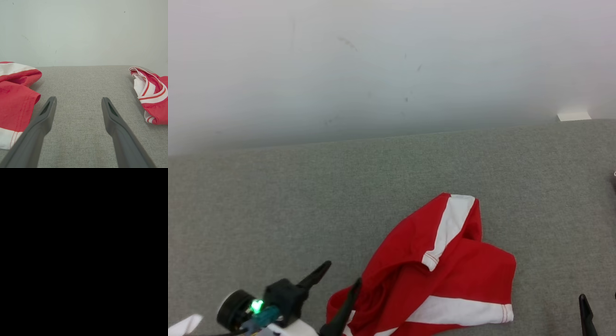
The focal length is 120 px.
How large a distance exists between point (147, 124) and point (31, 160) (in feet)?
0.682

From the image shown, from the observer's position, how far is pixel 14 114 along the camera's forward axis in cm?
17.3

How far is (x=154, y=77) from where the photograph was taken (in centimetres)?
29.6

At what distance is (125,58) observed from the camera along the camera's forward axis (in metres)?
0.700

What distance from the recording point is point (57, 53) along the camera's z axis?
65.6 cm

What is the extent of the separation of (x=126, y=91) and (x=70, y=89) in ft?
0.453

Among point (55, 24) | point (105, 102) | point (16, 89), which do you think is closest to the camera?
point (105, 102)

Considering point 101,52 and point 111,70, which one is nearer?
point 111,70

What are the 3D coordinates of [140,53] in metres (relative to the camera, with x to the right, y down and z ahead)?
(0.335, -0.184, 0.689)

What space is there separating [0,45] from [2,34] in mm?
65

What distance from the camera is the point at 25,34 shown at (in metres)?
0.589

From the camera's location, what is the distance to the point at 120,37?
2.063 feet

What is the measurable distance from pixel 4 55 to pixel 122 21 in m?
0.678

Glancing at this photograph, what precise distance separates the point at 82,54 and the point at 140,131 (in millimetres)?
546

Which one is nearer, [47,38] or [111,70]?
[111,70]

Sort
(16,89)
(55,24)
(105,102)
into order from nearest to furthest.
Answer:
(105,102) → (16,89) → (55,24)

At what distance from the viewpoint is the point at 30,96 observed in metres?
0.190

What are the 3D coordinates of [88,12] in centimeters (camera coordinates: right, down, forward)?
(1.9, -34.9, 55.4)

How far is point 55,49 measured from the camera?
0.643 m

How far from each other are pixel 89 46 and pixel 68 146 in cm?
56.5

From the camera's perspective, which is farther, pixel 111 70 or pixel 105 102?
pixel 111 70

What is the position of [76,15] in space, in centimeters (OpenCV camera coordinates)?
(-3.8, -33.8, 55.8)

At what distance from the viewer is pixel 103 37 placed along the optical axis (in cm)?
62.4
